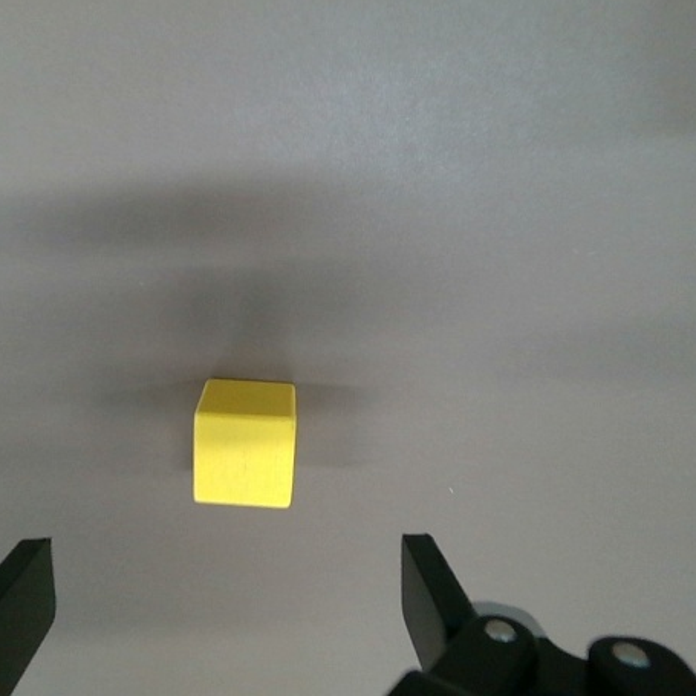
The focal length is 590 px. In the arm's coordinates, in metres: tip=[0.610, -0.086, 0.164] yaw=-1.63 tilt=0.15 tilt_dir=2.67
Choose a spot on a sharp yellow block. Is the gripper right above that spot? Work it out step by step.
Sharp yellow block: at (243, 416)
Going straight down, the gripper lands at: (262, 362)
Offset right in the image ≈ -0.006 m
Offset up in the image ≈ -0.012 m
Image right, in the arm's axes = (cos(yaw), sin(yaw)) = (cos(-1.63), sin(-1.63)) = (-0.059, -0.998)
Image up, in the arm's axes = (-sin(yaw), cos(yaw)) = (0.998, -0.059)
Move = offset right * image right + offset up * image up = -0.006 * (-0.059, -0.998) + (-0.012) * (0.998, -0.059) = (-0.012, 0.007) m
Target = tip + move = (0.610, -0.086) + (-0.012, 0.007) = (0.598, -0.079) m
Distance to move = sqrt((-0.012)^2 + 0.007^2) = 0.014 m
Lined up (within 0.02 m)? 0.014 < 0.02, so yes
